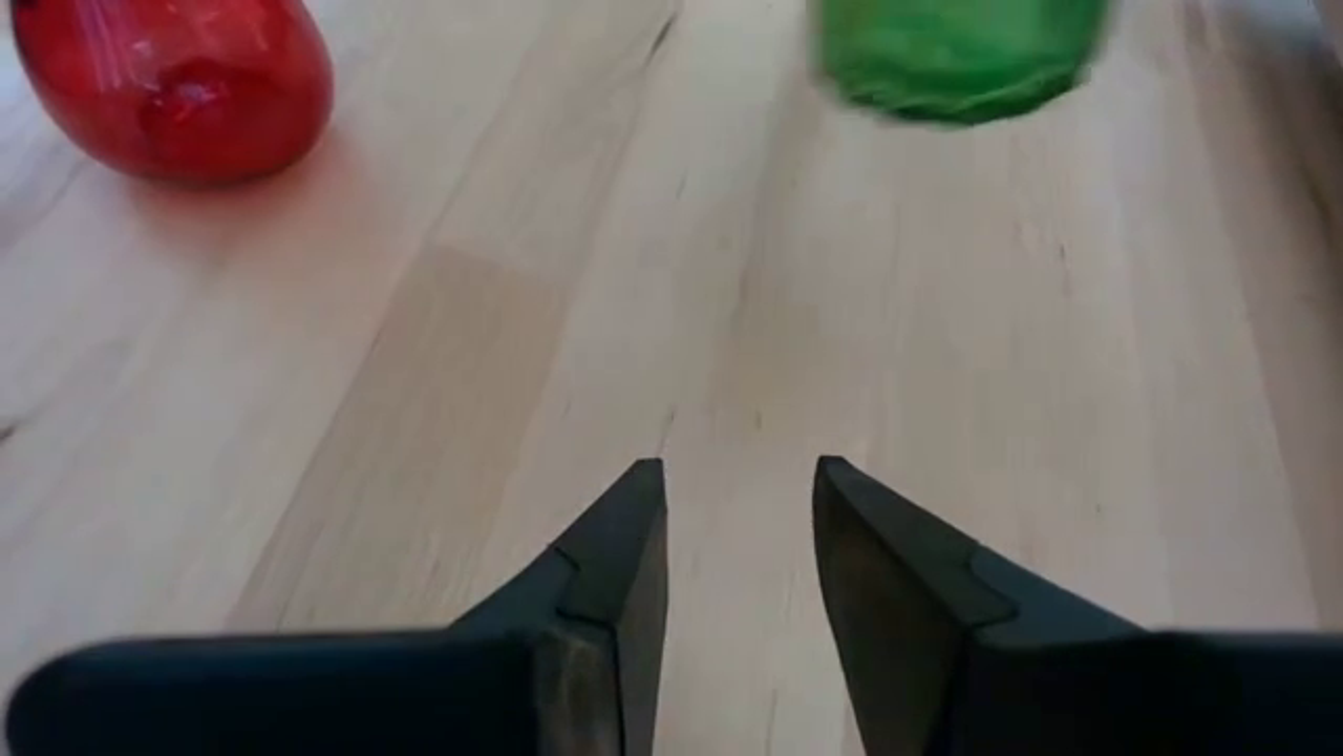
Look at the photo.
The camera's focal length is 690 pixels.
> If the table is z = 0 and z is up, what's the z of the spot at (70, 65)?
Measured up from the table, the spot at (70, 65) is at 34 millimeters.
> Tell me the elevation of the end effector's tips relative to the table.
To bring its tips level with the table, the hand must descend 67 millimeters.
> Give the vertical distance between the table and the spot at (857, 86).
Measured up from the table, the spot at (857, 86) is at 0 millimeters.
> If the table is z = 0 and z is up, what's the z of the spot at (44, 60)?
Relative to the table, the height of the spot at (44, 60) is 33 millimeters.
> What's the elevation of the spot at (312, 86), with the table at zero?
Measured up from the table, the spot at (312, 86) is at 22 millimeters.
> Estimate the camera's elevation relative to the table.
The lens's height over the table is 168 millimeters.
